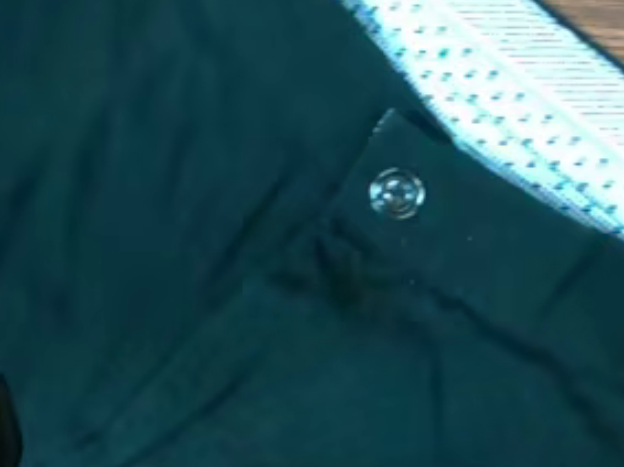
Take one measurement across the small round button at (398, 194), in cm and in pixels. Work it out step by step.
Physical size ≈ 1.6 cm
Opposite edges: (371, 185), (422, 202)
Size in the image = √((422 - 371)² + (202 - 185)²) = 54 px
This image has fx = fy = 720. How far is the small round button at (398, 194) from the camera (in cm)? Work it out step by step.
Distance from the camera = focal length · physical size / size in the image = 720 · 1.6 / 54 = 21.3 cm
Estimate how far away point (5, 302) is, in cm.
25.6
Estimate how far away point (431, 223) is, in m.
0.217
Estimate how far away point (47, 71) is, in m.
0.246
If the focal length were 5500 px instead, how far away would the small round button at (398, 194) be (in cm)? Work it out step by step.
Distance from the camera = focal length · physical size / size in the image = 5500 · 1.6 / 54 = 163.0 cm
